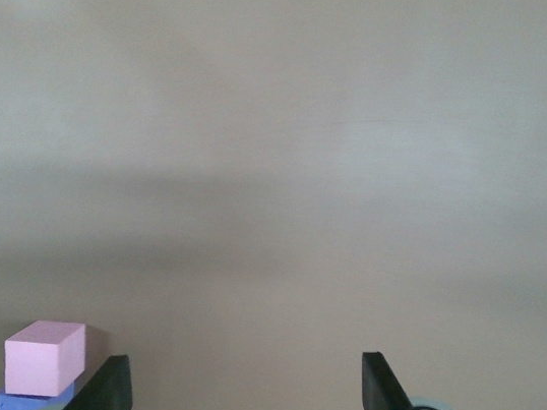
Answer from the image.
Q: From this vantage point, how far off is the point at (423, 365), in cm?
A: 48.0cm.
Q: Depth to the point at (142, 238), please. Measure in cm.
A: 47.5cm.
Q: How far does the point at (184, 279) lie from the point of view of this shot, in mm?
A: 479mm.
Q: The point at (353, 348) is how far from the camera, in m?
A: 0.481m.
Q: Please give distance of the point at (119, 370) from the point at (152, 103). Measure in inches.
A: 14.9in.
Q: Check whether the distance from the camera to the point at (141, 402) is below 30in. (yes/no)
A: Yes.
